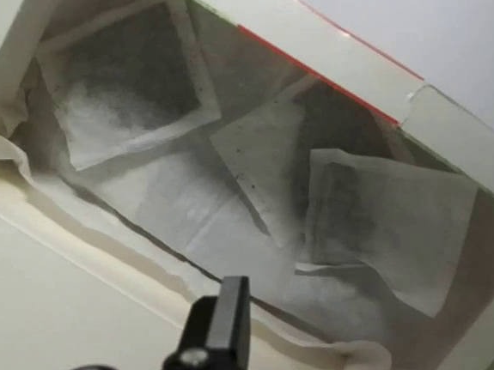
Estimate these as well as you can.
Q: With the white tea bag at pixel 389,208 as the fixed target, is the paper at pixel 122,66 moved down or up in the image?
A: down
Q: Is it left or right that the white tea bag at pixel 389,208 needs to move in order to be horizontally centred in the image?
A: left
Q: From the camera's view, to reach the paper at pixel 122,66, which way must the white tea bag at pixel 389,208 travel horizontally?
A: left
